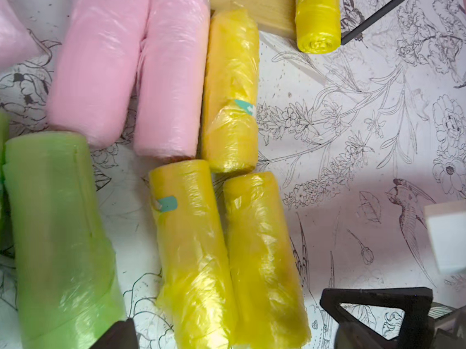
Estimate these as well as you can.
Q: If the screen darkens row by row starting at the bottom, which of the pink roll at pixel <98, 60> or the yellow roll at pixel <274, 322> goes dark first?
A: the yellow roll
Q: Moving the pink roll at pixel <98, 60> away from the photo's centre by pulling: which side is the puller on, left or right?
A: left
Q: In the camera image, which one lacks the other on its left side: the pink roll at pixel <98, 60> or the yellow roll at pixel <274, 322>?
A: the pink roll
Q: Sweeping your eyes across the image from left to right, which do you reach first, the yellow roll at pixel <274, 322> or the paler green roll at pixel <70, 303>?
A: the paler green roll
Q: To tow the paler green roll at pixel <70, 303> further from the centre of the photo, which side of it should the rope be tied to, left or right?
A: left
